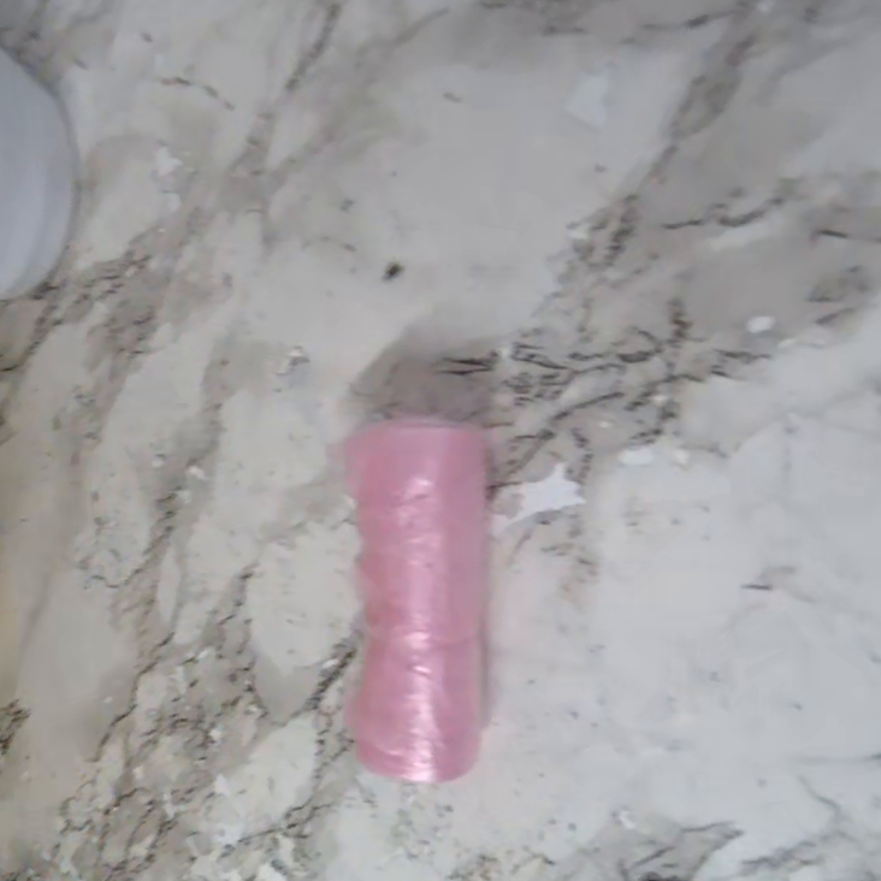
Operator: How broad is the pale pink plastic roll at pixel (414, 462)?
Robot: 36 millimeters.
Operator: I'd like the real length of the pale pink plastic roll at pixel (414, 462), please.
Robot: 100 millimeters.
